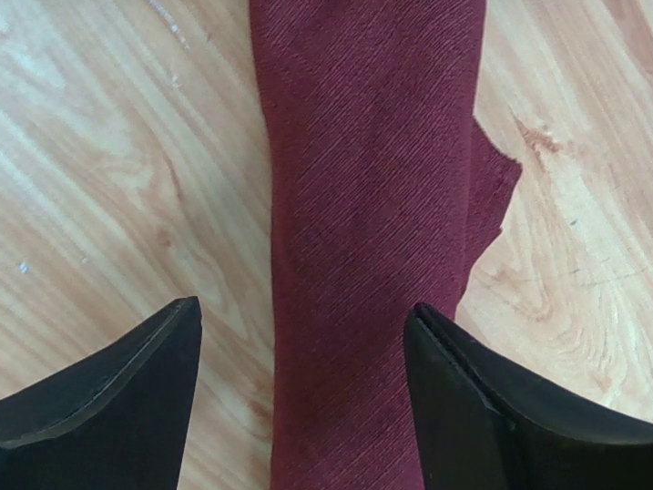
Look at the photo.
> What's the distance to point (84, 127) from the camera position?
Point (84, 127) sits about 16.8 cm away.
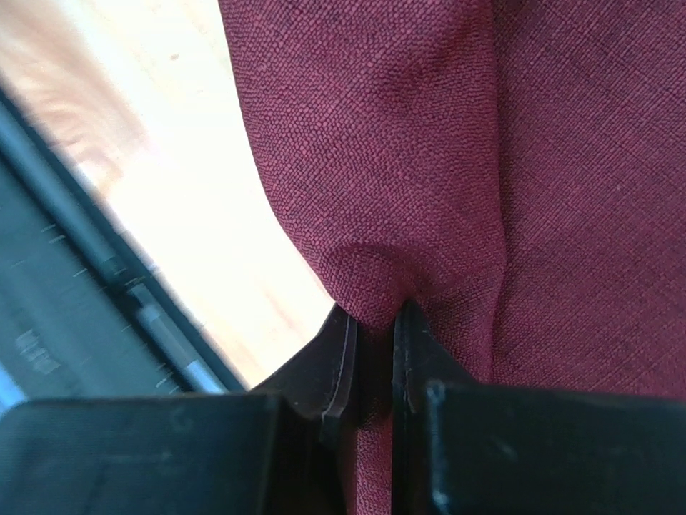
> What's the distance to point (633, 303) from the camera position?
Point (633, 303) sits about 12.8 cm away.
